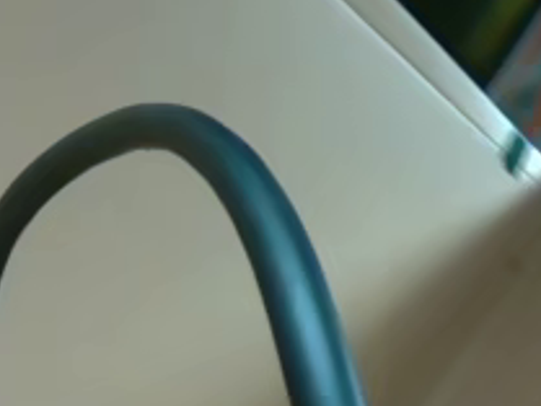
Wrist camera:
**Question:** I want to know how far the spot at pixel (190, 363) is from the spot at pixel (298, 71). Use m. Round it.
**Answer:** ~0.29 m

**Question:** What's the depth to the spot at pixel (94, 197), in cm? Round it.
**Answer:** ~67 cm

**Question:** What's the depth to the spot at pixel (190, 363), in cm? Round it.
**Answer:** ~81 cm

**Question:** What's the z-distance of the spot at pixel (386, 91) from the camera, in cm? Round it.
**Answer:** ~80 cm

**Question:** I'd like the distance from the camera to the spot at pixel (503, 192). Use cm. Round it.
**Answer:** ~98 cm

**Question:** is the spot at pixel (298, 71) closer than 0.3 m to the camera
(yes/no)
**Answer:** no

